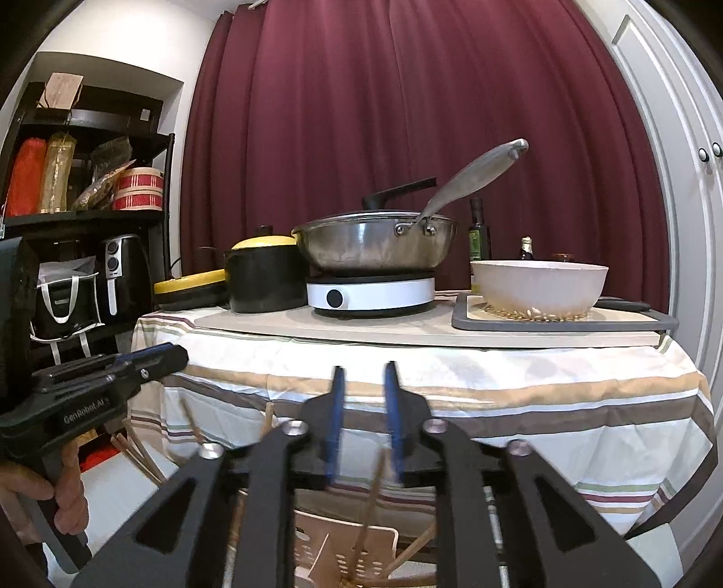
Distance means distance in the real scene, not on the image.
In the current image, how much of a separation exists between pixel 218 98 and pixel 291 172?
2.018 feet

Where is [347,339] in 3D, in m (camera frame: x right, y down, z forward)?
(-0.024, 0.052, 0.413)

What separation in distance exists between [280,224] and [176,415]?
28.50 inches

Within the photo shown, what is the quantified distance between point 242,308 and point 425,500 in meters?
0.547

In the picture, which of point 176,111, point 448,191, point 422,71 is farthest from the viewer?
point 176,111

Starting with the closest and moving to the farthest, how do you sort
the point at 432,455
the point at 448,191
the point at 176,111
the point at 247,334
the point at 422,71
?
1. the point at 432,455
2. the point at 448,191
3. the point at 247,334
4. the point at 422,71
5. the point at 176,111

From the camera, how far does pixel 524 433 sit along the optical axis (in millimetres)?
250

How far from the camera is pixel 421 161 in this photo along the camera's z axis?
73.8 centimetres

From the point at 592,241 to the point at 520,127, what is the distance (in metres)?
0.406

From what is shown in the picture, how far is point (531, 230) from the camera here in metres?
0.682

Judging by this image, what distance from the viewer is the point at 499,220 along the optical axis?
0.707 meters

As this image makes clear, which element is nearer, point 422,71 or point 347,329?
point 347,329

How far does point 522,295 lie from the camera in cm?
32.2

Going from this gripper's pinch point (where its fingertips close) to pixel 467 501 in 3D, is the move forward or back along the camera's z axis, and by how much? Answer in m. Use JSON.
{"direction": "back", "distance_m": 0.078}

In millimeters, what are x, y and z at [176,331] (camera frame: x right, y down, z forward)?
(-450, 63, 552)

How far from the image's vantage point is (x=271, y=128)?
874 mm

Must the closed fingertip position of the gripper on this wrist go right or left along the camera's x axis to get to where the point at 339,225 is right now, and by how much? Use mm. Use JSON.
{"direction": "left", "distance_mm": 39}

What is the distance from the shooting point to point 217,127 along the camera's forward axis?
2.962 ft

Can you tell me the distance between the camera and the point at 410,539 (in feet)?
1.043

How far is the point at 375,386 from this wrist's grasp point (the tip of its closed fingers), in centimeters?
20.6

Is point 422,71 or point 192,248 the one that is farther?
point 192,248

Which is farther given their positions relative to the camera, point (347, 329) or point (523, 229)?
point (523, 229)

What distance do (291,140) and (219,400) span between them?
91.3cm

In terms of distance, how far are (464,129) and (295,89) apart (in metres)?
0.680

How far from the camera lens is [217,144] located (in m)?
0.921

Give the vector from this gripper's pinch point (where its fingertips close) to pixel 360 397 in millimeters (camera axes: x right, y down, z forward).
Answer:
(-5, 76, 194)

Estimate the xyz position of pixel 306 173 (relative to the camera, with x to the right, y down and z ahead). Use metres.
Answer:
(-0.207, -0.470, 0.897)
